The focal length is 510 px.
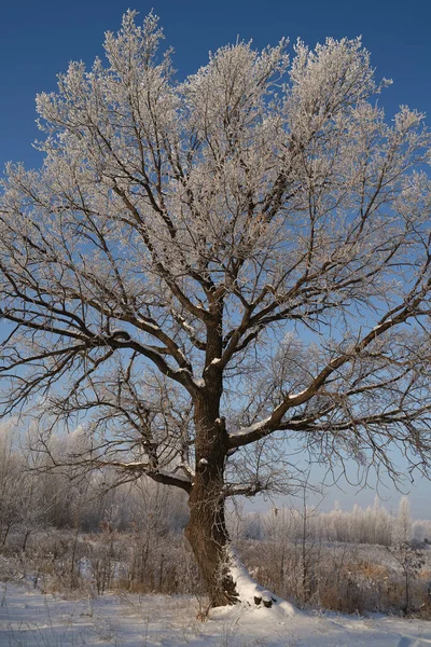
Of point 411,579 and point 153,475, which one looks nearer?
point 153,475

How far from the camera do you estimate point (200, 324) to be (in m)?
9.36

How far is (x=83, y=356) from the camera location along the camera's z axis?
7.36 m

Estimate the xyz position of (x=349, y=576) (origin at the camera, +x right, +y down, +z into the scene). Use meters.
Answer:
(3.17, 5.97, 12.12)

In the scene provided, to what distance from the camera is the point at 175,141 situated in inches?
328

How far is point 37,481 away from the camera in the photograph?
89.2ft

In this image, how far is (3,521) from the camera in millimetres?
19953

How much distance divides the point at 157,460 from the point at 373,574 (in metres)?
13.1

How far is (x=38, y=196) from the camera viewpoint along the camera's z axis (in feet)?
26.2

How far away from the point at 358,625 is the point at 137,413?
4.39m

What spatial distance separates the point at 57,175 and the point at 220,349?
374 cm

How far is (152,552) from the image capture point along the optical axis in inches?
478

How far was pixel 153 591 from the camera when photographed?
10.6 meters

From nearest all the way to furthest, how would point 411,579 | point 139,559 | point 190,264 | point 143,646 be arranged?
point 143,646
point 190,264
point 139,559
point 411,579

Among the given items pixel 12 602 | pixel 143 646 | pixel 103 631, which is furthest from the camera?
pixel 12 602

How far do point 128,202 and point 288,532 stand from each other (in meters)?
8.22

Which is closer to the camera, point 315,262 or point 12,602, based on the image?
point 315,262

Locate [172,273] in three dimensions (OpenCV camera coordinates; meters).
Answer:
(-0.60, -0.71, 7.27)

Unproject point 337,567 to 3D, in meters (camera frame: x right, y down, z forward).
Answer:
(3.05, 6.08, 12.77)

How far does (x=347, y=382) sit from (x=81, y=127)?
5.51 m

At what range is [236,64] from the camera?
772cm

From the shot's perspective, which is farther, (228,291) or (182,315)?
(182,315)

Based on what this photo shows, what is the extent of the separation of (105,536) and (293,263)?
54.2ft
